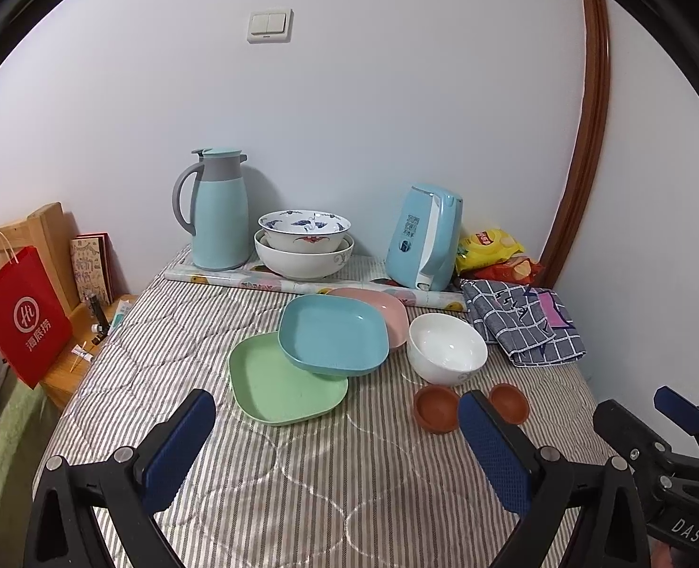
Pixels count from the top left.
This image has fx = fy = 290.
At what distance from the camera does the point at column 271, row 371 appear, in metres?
roughly 0.365 metres
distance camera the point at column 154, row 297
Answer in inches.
roughly 17.9 inches
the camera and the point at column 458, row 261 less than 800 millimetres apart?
yes
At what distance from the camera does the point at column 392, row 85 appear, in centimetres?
roughly 50.6 centimetres
